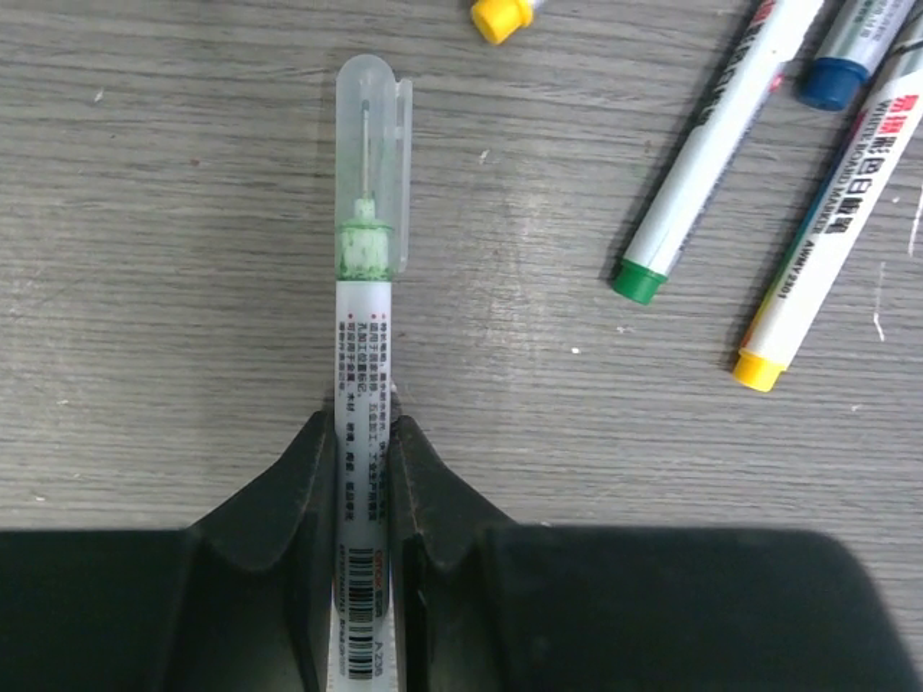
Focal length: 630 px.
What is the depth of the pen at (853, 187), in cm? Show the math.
Physical span ≈ 1.0 cm
Edges: (830, 175), (876, 199)
Span in pixels = √((876 - 830)² + (199 - 175)²) = 52 px
Distance = focal length × physical span / span in pixels = 630 × 1.0 / 52 = 12.1 cm
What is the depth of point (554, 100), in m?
0.131
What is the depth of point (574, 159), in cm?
13.5
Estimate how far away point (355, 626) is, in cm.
11.5
